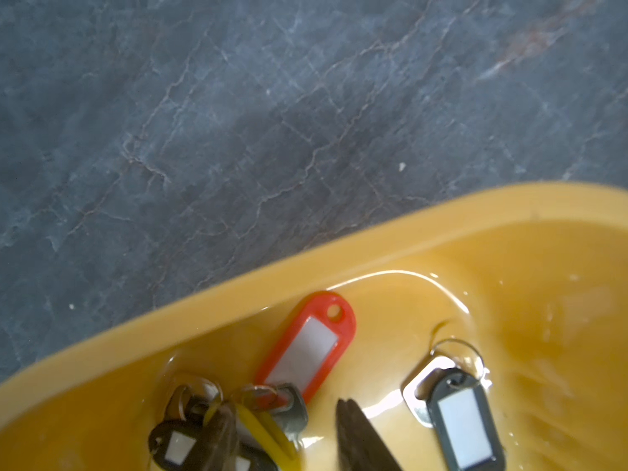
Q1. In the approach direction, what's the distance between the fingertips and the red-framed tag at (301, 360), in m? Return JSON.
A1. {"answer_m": 0.014}

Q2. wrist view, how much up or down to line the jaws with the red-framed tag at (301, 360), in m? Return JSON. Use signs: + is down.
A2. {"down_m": -0.006}

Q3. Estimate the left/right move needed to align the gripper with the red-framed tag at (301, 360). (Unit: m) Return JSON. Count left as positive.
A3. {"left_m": -0.006}

